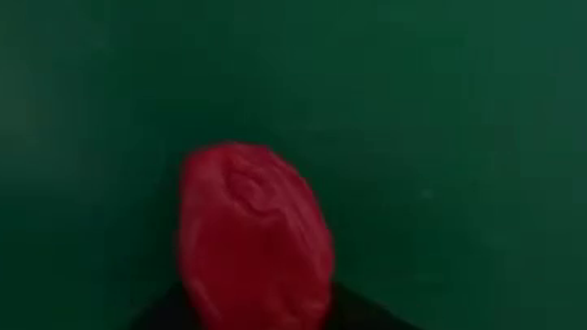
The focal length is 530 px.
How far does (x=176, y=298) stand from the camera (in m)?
0.091

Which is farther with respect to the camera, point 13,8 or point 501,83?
point 501,83

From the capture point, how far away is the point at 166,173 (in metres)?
0.104

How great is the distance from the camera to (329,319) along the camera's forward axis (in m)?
0.094

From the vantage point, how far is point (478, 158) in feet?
0.383

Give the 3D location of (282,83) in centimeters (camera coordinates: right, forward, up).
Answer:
(-0.3, 10.7, 1.6)

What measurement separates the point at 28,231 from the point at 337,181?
0.064 meters

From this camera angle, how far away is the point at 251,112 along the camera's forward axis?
0.106m

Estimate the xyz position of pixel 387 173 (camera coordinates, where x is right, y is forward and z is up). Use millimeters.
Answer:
(19, 113, -2)

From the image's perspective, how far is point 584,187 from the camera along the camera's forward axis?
122mm

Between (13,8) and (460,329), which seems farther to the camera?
(460,329)

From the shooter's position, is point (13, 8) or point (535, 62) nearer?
point (13, 8)

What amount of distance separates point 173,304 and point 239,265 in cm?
1.3

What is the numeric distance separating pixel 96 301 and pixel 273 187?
45mm

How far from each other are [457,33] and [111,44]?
0.068 metres

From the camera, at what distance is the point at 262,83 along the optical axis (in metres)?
0.106

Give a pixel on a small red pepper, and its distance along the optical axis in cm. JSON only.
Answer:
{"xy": [254, 247], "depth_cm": 9.1}

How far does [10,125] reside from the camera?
97 mm
